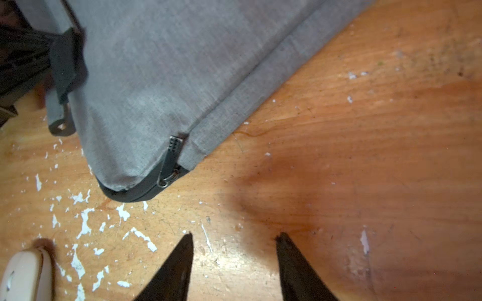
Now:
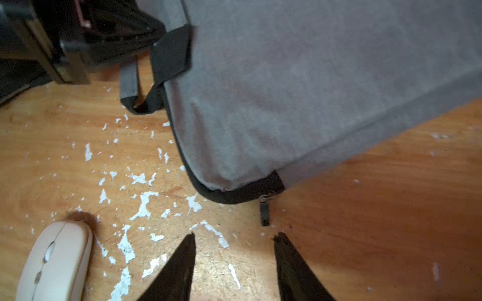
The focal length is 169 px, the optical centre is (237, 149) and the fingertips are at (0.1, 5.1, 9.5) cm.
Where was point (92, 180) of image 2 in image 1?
[45, 207]
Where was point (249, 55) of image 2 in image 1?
[118, 37]
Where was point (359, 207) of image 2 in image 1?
[273, 184]
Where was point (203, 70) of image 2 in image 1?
[92, 70]
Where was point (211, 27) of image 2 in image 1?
[93, 22]
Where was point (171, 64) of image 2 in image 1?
[65, 73]
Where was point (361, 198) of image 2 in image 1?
[275, 172]
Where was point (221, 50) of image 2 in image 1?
[101, 42]
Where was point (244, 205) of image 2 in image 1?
[165, 205]
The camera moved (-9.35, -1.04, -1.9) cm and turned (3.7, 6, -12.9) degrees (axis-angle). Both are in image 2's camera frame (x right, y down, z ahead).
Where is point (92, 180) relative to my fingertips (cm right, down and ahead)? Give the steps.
Same point in image 1: (45, 207)
Lens distortion: small
Without the rotation = (45, 207) rotated by (-3.7, -6, 12.9) degrees = (-17, 174)
Shift in x = -17 - 92 = -109 px
Pixels from centre = -17 - 237 = -254 px
Depth = (focal length × move right - pixels from centre × move ahead) / shift = (169 × (-9.35) - (-254) × (-1.9)) / (-109) = (-1580.15 - 482.6) / (-109) = -2062.75 / (-109) = 18.9 cm
Right of the camera ≈ -16.2 cm
Down from the camera ≈ 3.3 cm
Offset = (right, down, depth) - fingertips = (-16.2, 3.3, 18.9) - (0.1, 5.1, 9.5) = (-16.3, -1.8, 9.4) cm
Between the fingers? no
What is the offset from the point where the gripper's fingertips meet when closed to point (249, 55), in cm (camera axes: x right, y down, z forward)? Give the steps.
Same point in image 1: (118, 37)
Lens distortion: small
Without the rotation = (118, 37) rotated by (-3.7, -6, 12.9) degrees = (125, 19)
Shift in x = 125 - 249 = -124 px
Pixels from centre = 125 - 237 = -112 px
Depth = (focal length × move right - pixels from centre × move ahead) / shift = (169 × (-9.35) - (-112) × (-1.9)) / (-124) = (-1580.15 - 212.8) / (-124) = -1792.95 / (-124) = 14.5 cm
Right of the camera ≈ 1.0 cm
Down from the camera ≈ -7.5 cm
Offset = (right, down, depth) - fingertips = (1.0, -7.5, 14.5) - (0.1, 5.1, 9.5) = (0.9, -12.6, 5.0) cm
Between the fingers? no
